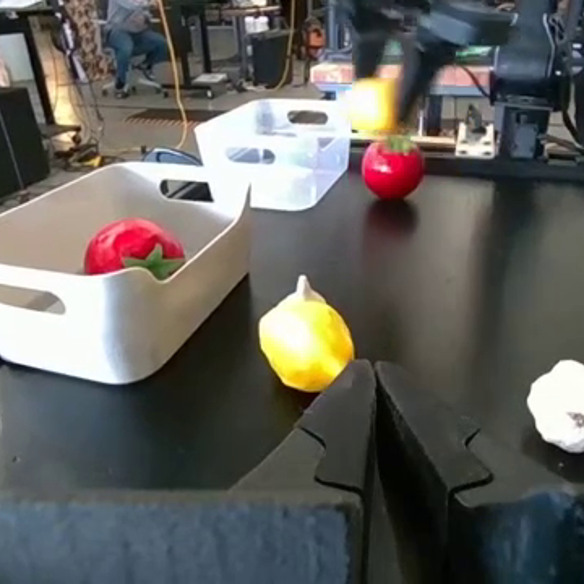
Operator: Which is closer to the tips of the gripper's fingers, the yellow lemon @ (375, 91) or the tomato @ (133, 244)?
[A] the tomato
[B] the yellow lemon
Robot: A
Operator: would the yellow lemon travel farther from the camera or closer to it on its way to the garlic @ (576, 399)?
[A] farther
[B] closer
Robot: B
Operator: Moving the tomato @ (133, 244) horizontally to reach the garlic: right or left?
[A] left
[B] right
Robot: B
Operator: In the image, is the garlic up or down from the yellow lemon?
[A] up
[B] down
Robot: B
